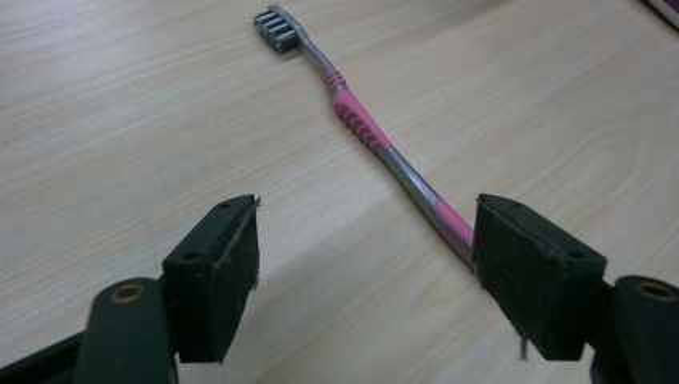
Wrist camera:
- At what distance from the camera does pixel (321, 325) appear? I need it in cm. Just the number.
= 12.3
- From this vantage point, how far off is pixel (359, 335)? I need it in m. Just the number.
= 0.124
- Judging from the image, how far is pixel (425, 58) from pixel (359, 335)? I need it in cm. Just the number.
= 15.5
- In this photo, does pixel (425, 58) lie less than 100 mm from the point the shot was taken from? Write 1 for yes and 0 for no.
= 0
